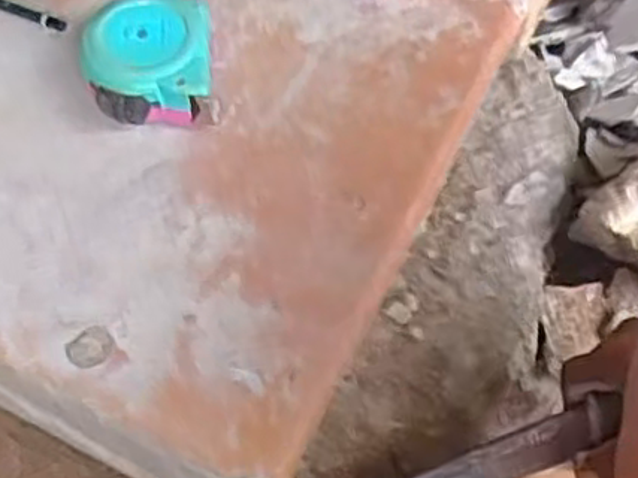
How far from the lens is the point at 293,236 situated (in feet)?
1.763

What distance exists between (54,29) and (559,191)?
0.362 metres

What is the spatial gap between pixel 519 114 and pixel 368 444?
27.7 centimetres

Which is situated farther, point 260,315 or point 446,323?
point 446,323

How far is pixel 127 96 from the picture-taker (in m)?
0.551

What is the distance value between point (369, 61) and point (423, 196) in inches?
3.83

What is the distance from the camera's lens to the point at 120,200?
0.542 meters

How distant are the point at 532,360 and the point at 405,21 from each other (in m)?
0.243

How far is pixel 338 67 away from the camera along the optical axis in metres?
0.602

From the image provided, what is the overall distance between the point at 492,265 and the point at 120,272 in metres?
0.272

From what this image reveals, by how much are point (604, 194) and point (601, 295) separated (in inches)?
2.83

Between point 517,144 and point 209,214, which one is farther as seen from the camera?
point 517,144

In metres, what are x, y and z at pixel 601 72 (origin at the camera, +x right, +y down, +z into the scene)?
(0.221, -0.131, 0.791)

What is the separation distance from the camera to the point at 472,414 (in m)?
0.636

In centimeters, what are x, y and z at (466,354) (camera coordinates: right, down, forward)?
(9.5, 7.5, 65.1)

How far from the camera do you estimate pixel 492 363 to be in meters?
0.651

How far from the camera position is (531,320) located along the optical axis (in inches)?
26.41

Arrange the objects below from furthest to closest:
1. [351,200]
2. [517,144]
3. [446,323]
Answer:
[517,144], [446,323], [351,200]

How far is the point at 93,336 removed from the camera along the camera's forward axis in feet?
1.646

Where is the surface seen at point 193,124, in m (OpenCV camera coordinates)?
(-0.073, -0.066, 0.567)

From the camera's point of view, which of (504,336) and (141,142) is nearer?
(141,142)

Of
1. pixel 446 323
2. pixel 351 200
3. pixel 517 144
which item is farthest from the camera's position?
pixel 517 144

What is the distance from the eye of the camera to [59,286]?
1.683 ft
